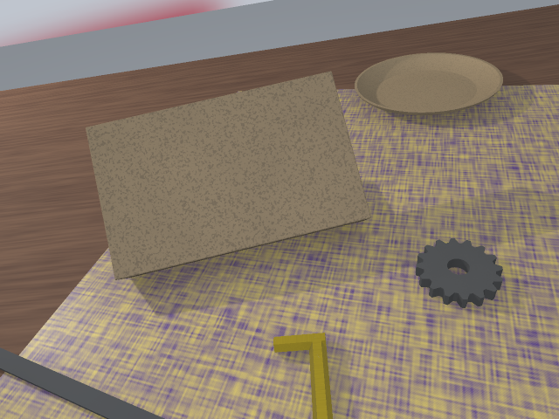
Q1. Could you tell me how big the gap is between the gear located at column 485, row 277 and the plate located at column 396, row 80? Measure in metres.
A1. 0.142

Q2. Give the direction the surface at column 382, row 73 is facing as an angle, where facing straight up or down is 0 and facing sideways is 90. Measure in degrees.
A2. 26

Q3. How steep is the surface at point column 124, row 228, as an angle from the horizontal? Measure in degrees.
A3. 44

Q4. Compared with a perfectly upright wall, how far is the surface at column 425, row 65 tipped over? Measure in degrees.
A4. 66

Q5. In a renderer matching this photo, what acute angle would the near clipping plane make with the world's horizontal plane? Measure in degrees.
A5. 50

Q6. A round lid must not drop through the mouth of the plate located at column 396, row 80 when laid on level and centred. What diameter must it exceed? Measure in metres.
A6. 0.128

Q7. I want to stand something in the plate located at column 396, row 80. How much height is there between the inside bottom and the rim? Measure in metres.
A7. 0.011

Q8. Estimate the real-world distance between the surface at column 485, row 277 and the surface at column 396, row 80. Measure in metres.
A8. 0.265

